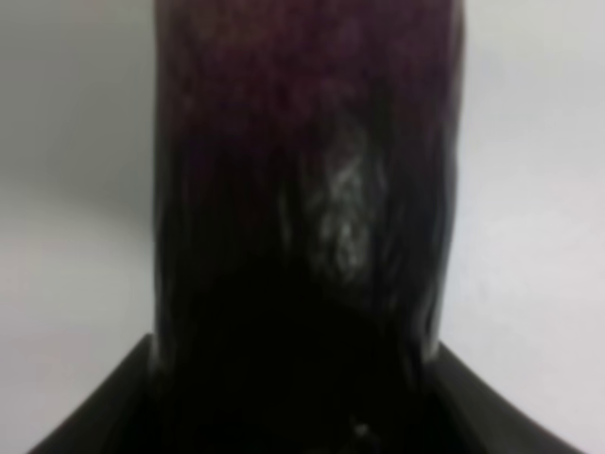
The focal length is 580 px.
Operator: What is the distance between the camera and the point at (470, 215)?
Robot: 17.8 cm.
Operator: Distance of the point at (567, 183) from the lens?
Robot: 17.6 cm.
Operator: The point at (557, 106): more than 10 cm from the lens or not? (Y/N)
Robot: Y.
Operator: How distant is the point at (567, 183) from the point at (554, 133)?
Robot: 1.6 cm.
